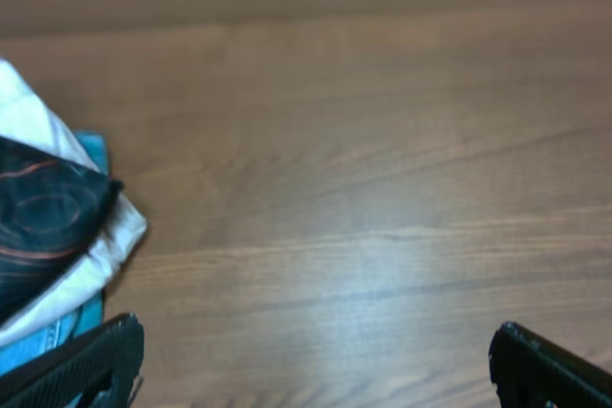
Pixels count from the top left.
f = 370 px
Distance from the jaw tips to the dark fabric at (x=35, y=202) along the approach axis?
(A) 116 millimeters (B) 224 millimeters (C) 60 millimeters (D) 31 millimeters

B

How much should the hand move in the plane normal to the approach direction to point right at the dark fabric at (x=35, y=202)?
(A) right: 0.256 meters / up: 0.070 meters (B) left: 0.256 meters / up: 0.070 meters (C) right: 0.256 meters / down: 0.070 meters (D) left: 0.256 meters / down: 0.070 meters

D

